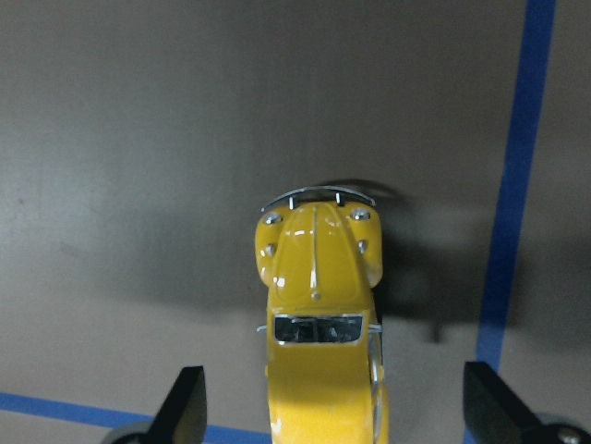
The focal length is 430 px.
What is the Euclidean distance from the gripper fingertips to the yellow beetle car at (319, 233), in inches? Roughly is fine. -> 2 inches
